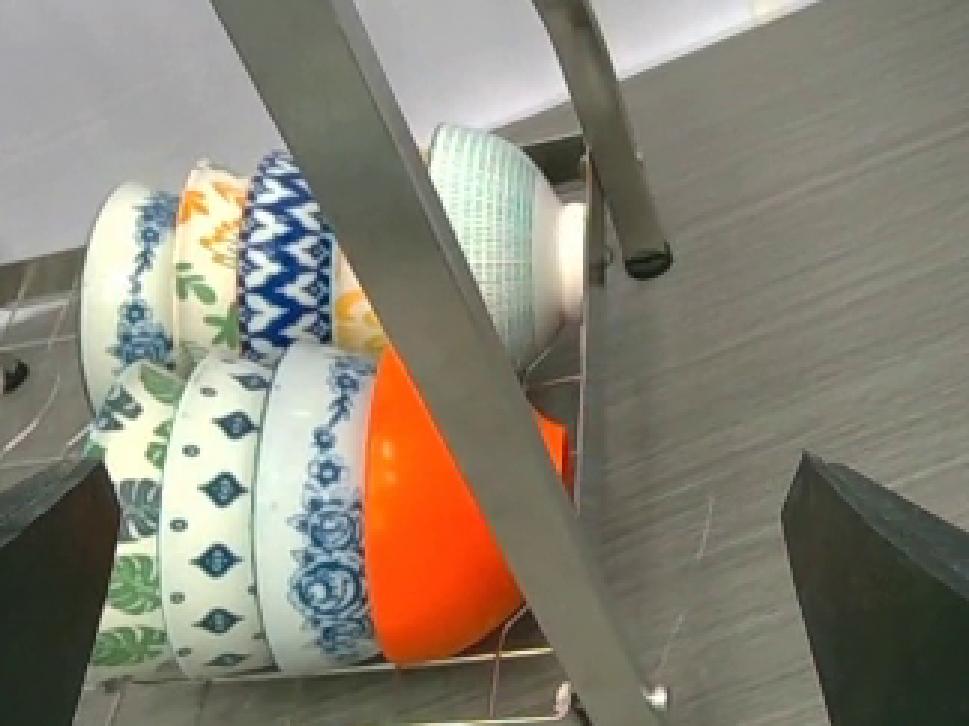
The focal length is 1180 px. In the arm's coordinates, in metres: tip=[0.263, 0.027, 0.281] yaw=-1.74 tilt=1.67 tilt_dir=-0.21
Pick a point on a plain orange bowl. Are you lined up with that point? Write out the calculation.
Plain orange bowl: at (441, 587)
Spot straight below the gripper: below the image
Error right in the image ≈ -0.068 m
Error up in the image ≈ 0.110 m
Image right, in the arm's axes = (cos(yaw), sin(yaw)) = (cos(-1.74), sin(-1.74)) = (-0.168, -0.986)
Image up, in the arm's axes = (-sin(yaw), cos(yaw)) = (0.986, -0.168)
Move = error right * image right + error up * image up = -0.068 * (-0.168, -0.986) + 0.110 * (0.986, -0.168) = (0.120, 0.049) m
Target = tip + move = (0.263, 0.027) + (0.120, 0.049) = (0.383, 0.076) m
Distance to move = sqrt(0.120^2 + 0.049^2) = 0.130 m
Lined up (within 0.02 m)? 0.130 >= 0.02, so no
